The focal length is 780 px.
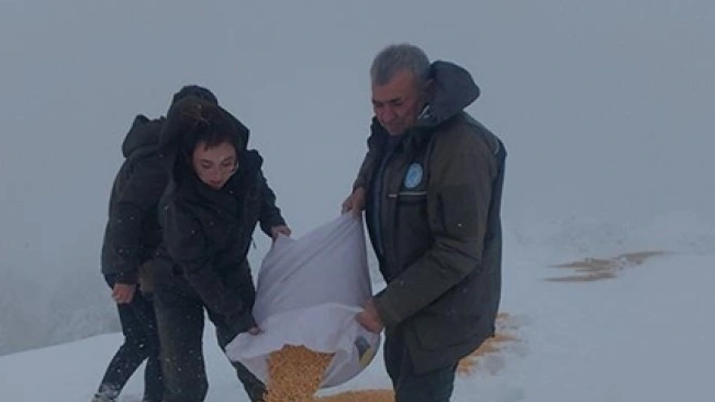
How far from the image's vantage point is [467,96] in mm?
3024

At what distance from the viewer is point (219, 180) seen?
11.1ft

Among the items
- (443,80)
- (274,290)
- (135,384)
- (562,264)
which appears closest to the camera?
(443,80)

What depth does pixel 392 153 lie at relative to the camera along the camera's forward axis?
10.6ft

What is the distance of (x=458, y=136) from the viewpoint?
9.81 feet

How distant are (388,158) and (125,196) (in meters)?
1.38

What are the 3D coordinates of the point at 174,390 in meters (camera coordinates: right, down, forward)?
(-0.90, 0.92, 3.70)

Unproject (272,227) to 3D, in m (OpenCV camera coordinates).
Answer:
(-0.42, 0.13, 3.87)

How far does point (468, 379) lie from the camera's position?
4.87 metres

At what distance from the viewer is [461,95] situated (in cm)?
301

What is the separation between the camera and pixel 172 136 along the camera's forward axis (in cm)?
331

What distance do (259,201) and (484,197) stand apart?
120 centimetres

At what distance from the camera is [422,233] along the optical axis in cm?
310

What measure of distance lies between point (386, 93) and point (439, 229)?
55cm

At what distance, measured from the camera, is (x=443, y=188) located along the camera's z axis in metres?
2.94

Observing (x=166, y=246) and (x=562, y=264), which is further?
(x=562, y=264)

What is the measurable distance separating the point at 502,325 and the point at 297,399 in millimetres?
3490

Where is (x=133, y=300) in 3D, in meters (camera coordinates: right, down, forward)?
(-1.18, 0.52, 4.03)

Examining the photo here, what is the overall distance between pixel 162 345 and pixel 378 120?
1530 mm

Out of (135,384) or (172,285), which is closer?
(172,285)

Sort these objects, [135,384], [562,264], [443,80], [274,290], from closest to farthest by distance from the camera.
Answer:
[443,80]
[274,290]
[135,384]
[562,264]

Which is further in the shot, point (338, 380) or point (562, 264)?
point (562, 264)

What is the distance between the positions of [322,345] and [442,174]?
0.94 m
